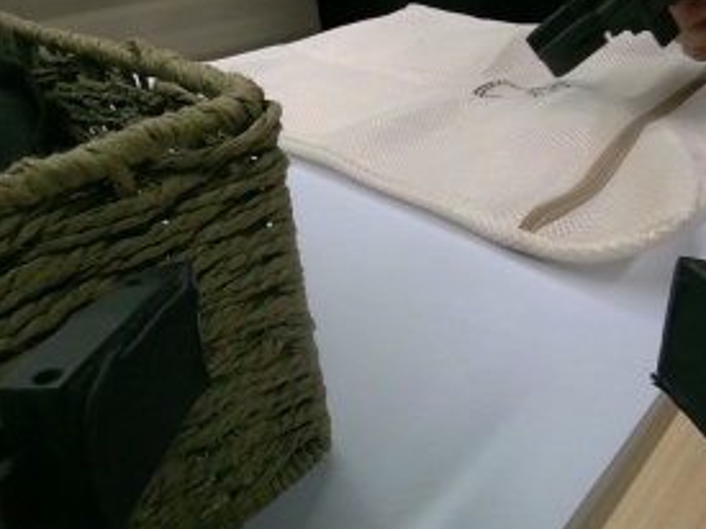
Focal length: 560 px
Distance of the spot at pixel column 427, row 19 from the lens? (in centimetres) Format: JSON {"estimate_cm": 63.9}
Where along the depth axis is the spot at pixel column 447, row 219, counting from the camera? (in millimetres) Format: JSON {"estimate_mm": 297}
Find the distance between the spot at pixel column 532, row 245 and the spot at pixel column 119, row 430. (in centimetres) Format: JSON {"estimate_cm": 22.8}
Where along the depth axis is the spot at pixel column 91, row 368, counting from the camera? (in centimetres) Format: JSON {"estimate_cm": 6.7}
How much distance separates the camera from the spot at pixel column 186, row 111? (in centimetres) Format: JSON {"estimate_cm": 10.3}
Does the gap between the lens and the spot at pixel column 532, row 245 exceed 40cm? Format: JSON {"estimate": false}
